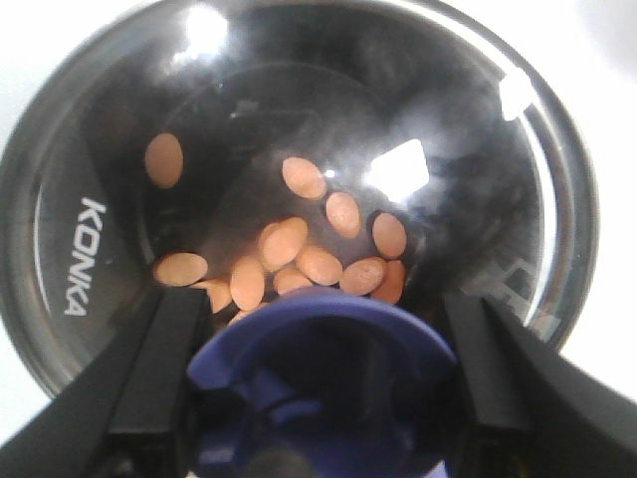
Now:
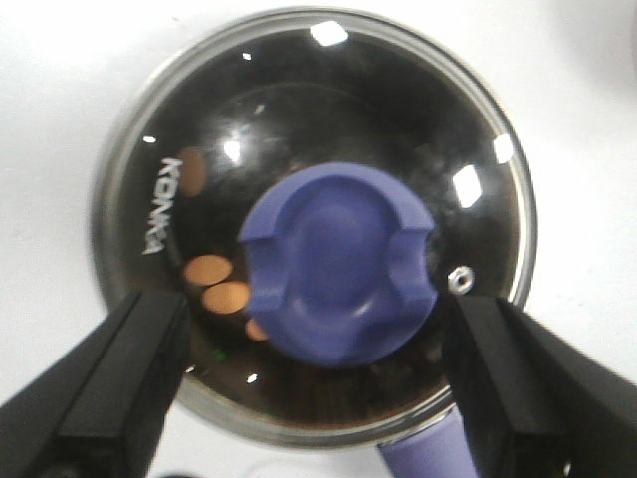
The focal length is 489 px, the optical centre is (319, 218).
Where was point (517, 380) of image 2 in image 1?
on the gripper
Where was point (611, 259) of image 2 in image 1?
[611, 256]
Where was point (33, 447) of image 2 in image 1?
on the gripper
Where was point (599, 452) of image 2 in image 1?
on the gripper
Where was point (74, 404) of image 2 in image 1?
on the gripper
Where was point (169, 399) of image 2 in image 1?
on the gripper
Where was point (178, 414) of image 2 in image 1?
hidden
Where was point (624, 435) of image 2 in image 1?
on the gripper
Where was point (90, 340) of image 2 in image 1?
on the gripper
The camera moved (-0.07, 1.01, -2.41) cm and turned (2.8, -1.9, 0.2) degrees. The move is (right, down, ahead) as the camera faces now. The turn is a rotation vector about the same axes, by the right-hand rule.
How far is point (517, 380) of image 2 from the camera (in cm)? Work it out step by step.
Same point in image 1: it moves with the camera, so can't triangulate
Estimated depth: about 8.8 cm
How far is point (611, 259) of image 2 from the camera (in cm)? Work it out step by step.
Same point in image 1: (611, 256)
Lens distortion: small
Corrected for the turn = (611, 256) rotated by (-2.8, 1.9, -0.2) degrees = (635, 280)
Parallax in x = 635 - 611 = 24 px
Pixels from centre = 635 - 319 = 316 px
Depth = (focal length * move right - pixels from centre * move ahead) / parallax = (489 * (-0.07) - 316 * (-2.41)) / 24 = (-34.23 - (-761.56)) / 24 = 727.33 / 24 = 30.3 cm
